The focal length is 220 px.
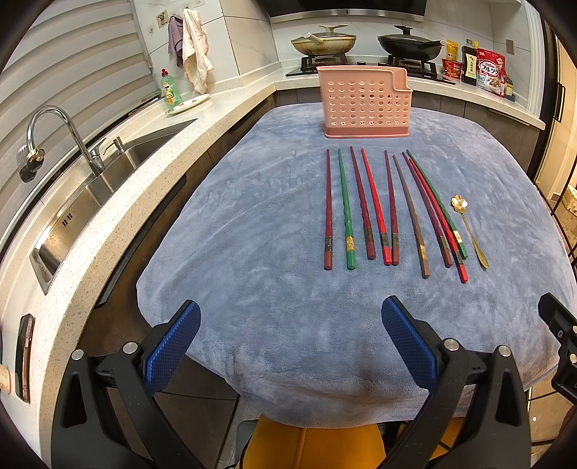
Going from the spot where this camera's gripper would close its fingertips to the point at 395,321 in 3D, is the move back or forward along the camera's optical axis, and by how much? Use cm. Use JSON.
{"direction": "back", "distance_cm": 3.8}

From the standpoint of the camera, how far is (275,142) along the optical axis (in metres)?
0.436

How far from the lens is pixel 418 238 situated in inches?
8.81

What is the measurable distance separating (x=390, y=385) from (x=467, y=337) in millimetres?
91

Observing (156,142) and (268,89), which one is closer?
(156,142)

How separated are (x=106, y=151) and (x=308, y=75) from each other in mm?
865

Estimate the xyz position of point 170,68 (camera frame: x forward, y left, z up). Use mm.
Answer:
(715, 565, 785)

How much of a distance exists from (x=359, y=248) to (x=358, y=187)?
0.338 feet

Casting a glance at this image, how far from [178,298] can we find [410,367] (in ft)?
0.784

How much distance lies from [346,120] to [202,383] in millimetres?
738

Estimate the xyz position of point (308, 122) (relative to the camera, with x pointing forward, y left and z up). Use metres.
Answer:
(0.490, -0.045, 0.272)

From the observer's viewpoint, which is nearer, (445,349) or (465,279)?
(445,349)

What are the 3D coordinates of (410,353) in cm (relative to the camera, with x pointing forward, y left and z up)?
(7.4, -5.2, -5.1)

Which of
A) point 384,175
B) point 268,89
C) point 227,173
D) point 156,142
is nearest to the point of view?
point 384,175

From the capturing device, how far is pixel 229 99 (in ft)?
2.093

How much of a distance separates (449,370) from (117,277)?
0.373 meters

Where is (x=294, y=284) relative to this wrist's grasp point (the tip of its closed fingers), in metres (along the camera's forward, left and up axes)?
(0.090, -0.005, -0.016)

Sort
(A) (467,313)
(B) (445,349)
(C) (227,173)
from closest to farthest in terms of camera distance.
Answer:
(B) (445,349), (A) (467,313), (C) (227,173)

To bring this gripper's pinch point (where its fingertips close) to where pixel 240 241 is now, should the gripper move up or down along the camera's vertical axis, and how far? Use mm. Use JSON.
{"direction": "up", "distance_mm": 26}

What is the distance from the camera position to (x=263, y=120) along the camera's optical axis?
554 mm

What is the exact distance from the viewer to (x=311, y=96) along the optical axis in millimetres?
762

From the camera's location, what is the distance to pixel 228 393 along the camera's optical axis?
2.004 ft

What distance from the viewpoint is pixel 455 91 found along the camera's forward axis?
21.14 inches

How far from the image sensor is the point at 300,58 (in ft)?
3.486

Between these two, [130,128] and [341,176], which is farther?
[130,128]

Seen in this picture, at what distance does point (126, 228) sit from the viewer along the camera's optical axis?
0.889ft

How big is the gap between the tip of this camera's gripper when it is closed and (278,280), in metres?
0.097
